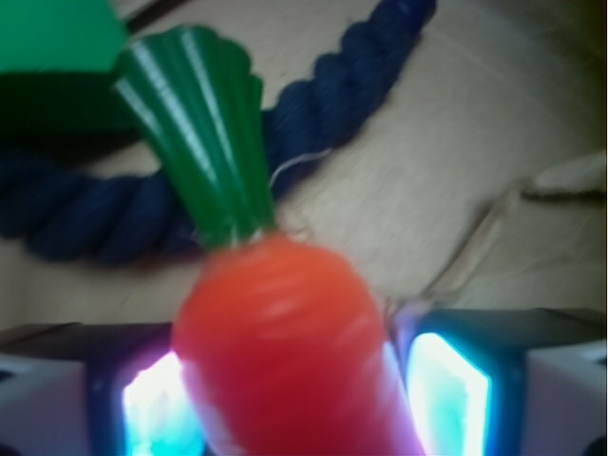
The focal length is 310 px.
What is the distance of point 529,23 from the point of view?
0.231 feet

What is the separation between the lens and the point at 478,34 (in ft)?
0.245

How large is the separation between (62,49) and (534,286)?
0.102 metres

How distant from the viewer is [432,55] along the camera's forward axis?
0.076 metres

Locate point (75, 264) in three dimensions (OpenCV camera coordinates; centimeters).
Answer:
(-4.8, 0.7, 6.8)

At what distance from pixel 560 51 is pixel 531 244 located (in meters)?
0.051

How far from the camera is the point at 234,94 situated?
0.046 m

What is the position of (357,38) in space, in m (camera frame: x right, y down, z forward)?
(0.015, -0.043, 0.068)

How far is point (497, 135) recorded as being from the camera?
0.235ft

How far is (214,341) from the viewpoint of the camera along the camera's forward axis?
0.125 feet

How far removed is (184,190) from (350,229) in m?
0.038

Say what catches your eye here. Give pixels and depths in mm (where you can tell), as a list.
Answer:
- green block [58,66]: 50 mm
- dark blue rope [360,85]
- carrot [280,333]: 37 mm

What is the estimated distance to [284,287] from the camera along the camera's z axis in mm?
39

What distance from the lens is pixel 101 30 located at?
60mm

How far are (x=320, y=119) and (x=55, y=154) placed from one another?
2.54 inches
